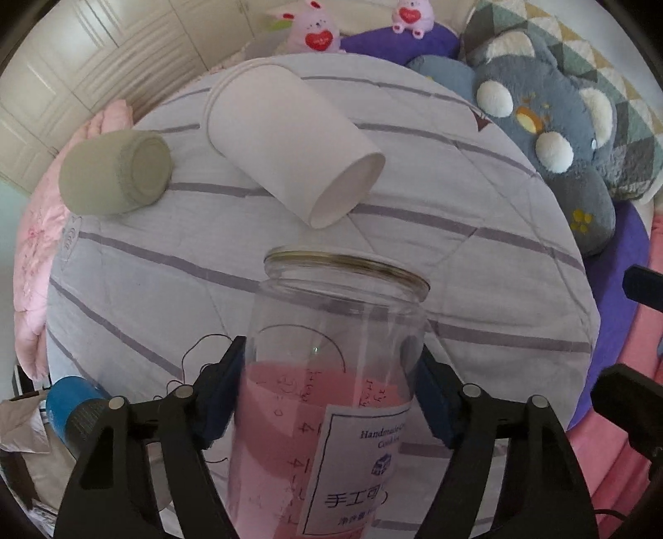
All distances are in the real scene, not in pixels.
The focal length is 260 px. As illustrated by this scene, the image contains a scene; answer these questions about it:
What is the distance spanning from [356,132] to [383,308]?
0.268ft

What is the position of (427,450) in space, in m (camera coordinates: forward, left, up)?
(0.105, -0.055, -0.095)

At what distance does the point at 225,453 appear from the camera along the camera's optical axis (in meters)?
0.117

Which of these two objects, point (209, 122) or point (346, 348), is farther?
point (209, 122)

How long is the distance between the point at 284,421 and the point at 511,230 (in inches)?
6.30

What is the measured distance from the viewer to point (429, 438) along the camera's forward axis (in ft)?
0.350

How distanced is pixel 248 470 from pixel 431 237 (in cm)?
14.0

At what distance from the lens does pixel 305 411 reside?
0.207 ft

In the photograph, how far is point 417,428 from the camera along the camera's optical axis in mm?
109

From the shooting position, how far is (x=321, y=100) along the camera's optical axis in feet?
0.360

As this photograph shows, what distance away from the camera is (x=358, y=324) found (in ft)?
0.242

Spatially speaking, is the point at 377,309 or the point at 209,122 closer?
the point at 377,309

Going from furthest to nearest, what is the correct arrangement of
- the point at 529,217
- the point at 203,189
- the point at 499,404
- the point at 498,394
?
the point at 203,189, the point at 529,217, the point at 498,394, the point at 499,404

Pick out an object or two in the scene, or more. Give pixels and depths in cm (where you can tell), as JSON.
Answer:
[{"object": "grey-green cup", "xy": [116, 174], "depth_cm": 12.6}, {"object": "blue-capped bottle", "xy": [79, 411]}, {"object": "white paper cup", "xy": [290, 149], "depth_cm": 10.4}, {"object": "clear glass jar cup", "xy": [332, 373]}, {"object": "striped round table", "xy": [477, 257], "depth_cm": 12.8}]

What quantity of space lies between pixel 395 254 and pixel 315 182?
0.061 metres

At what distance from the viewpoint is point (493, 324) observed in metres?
0.117

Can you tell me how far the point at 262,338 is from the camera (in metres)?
0.080

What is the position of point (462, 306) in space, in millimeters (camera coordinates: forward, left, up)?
(123, -74, -18)
